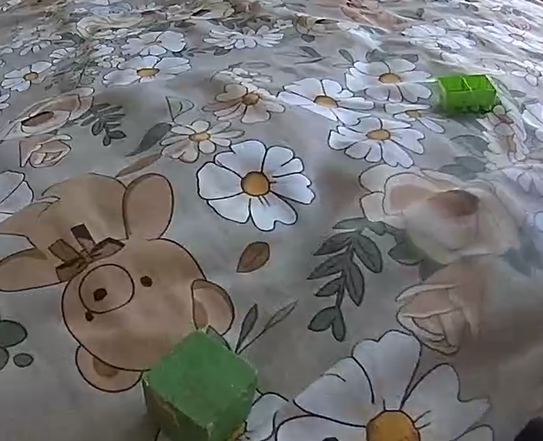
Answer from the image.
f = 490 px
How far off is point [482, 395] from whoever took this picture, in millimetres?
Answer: About 173 mm.
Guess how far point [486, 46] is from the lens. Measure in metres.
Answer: I'd say 0.483 m.
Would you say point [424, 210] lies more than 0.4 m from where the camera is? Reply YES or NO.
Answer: NO
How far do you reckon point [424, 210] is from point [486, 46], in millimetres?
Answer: Just about 343 mm.
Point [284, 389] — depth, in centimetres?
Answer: Looks like 17.4 cm.
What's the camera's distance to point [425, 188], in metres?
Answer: That's 0.269 m.
